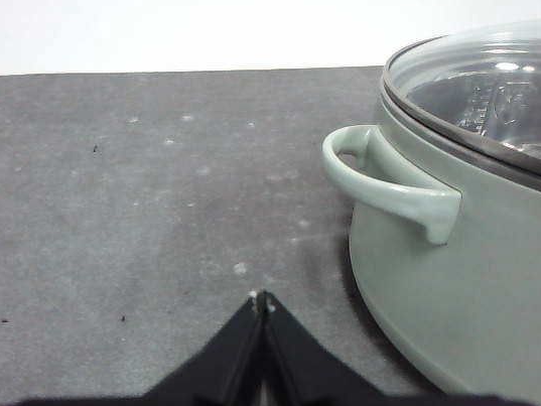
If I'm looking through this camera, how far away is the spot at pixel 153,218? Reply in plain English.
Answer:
Relative to the camera, the spot at pixel 153,218 sits at a depth of 37.4 cm.
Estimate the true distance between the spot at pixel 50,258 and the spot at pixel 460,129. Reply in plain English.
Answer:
A string stretched from the spot at pixel 50,258 to the spot at pixel 460,129 would measure 28.4 cm.
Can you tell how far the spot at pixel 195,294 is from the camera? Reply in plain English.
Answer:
Seen from the camera, the spot at pixel 195,294 lies at a depth of 29.9 cm.
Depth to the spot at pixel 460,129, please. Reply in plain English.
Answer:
From where the picture was taken, the spot at pixel 460,129 is about 18.0 cm away.
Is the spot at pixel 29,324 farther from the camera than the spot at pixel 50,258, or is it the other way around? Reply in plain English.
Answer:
When the spot at pixel 29,324 and the spot at pixel 50,258 are compared by camera distance, the farther is the spot at pixel 50,258.
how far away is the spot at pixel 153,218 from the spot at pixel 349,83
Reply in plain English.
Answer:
Between the spot at pixel 349,83 and the spot at pixel 153,218, the distance is 41.5 cm.
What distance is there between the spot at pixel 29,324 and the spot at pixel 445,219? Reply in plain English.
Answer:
The spot at pixel 445,219 lies at a distance from the spot at pixel 29,324 of about 24.4 cm.
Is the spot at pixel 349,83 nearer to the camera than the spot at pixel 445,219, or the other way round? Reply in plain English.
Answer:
Comparing the spot at pixel 445,219 and the spot at pixel 349,83, the smaller distance from the camera belongs to the spot at pixel 445,219.
